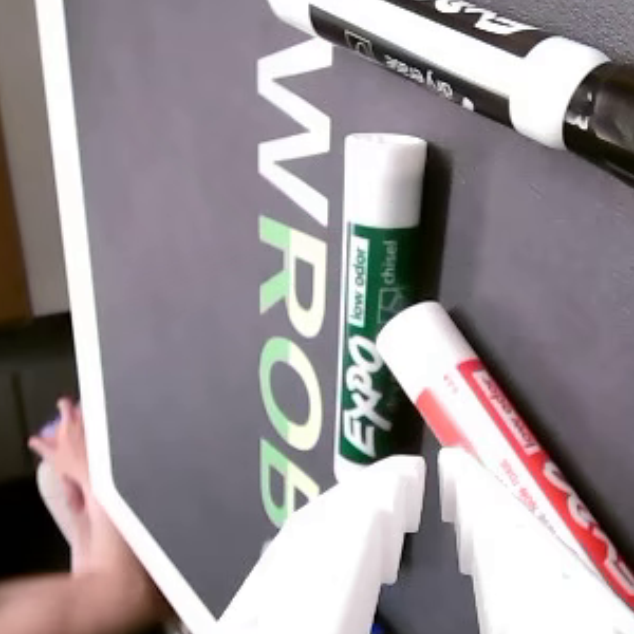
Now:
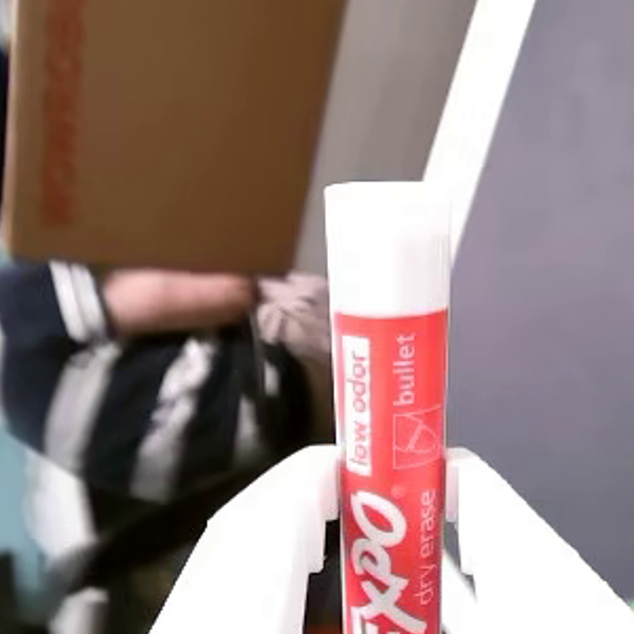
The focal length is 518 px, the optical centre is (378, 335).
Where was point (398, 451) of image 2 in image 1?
moved
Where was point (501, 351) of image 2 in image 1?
[156, 334]
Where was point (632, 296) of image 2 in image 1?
[202, 247]
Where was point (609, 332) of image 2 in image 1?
[202, 288]
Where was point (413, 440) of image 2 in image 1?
moved
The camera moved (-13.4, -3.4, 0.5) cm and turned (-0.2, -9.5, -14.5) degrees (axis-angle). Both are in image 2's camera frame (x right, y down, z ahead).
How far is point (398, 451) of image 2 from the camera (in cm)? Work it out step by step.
Match in image 1: it moved, so can't triangulate
Depth: about 11.2 cm
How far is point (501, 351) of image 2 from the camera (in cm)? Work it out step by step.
Match in image 1: (156, 334)
Lens distortion: small
With the camera's turn undone = (156, 334) rotated by (0.2, 9.5, 14.5) degrees = (258, 290)
Disparity in x = 258 - 501 = -243 px
Pixels from centre = 258 - 378 = -120 px
Depth = (focal length * move right - pixels from centre * move ahead) / disparity = (518 * (-13.4) - (-120) * 0.5) / (-243) = (-6941.2 - (-60)) / (-243) = -6881.2 / (-243) = 28.3 cm
